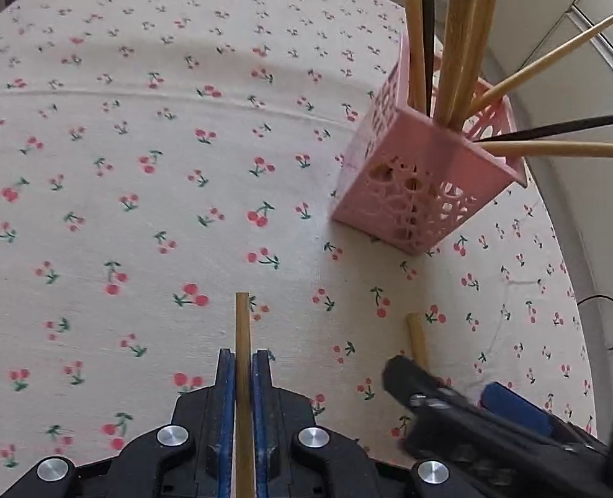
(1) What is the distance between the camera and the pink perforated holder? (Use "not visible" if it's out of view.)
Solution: 7.3 inches
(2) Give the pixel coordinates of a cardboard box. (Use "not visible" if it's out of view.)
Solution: not visible
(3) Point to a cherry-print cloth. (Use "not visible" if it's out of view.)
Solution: (59, 173)
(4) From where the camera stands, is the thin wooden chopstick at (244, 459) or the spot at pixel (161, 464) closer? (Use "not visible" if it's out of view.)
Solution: the spot at pixel (161, 464)
